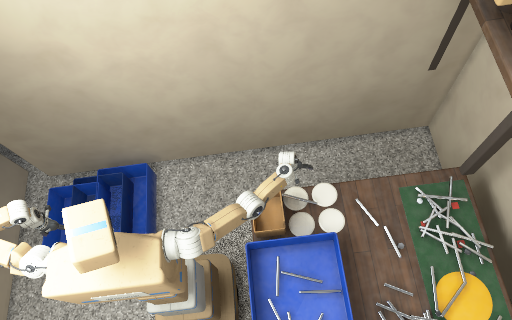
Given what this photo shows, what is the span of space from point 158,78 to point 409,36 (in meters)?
1.38

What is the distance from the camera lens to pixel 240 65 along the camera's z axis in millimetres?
2219

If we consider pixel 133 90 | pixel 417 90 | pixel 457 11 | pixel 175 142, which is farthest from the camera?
pixel 175 142

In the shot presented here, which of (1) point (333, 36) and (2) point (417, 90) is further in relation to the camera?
(2) point (417, 90)

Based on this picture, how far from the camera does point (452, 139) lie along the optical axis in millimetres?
2724

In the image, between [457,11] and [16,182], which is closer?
[457,11]

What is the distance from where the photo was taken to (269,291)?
203.2cm

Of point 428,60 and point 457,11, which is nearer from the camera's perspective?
point 457,11

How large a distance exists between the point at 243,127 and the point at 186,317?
1.29 m

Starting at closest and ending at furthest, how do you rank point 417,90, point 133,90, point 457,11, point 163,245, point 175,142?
point 163,245, point 457,11, point 133,90, point 417,90, point 175,142

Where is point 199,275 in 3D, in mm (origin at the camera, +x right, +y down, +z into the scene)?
(-311, 636, 2220)

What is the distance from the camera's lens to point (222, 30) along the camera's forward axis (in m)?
1.96

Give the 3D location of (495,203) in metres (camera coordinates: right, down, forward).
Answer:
(1.358, 0.247, 2.288)

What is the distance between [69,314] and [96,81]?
1662 millimetres

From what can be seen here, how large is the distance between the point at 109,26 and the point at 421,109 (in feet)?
6.96

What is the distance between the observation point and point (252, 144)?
309.5cm

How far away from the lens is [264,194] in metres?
1.59

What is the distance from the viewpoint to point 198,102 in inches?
98.58

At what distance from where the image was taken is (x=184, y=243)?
4.551ft

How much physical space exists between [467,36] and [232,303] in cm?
206.5

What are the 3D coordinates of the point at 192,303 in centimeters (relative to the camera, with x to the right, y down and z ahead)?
(-32.1, 72.6, 204.2)

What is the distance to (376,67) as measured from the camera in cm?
236.1

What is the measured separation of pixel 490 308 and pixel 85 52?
2314 mm
